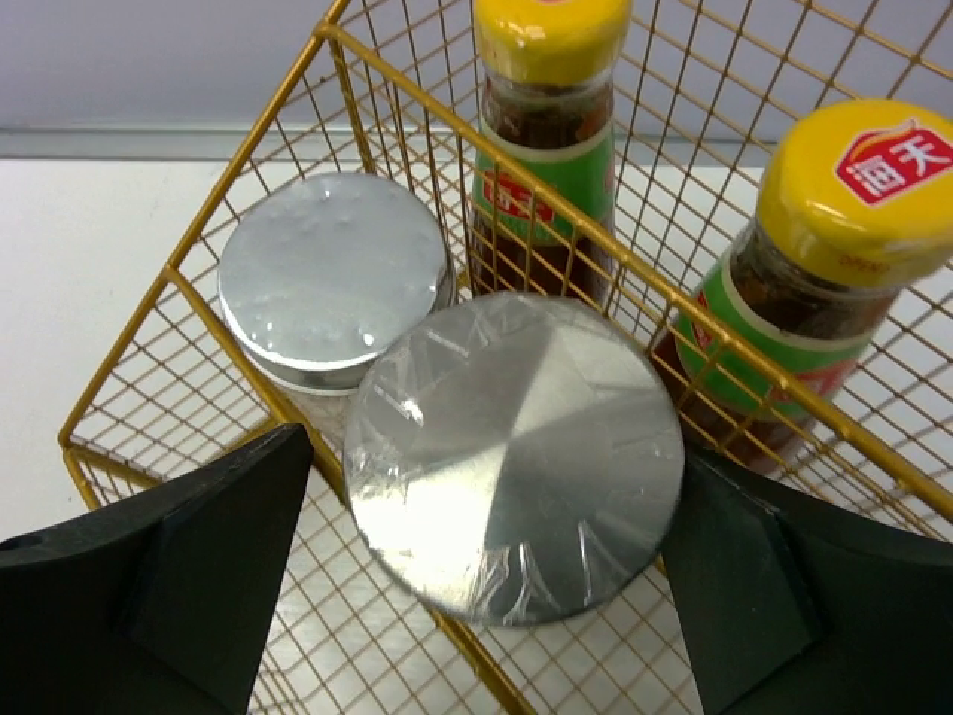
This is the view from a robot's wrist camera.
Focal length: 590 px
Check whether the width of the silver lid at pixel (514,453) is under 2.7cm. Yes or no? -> no
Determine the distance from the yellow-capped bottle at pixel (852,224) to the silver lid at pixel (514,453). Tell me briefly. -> Just about 7cm.
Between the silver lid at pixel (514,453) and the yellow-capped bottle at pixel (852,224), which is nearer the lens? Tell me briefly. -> It looks like the yellow-capped bottle is nearer.
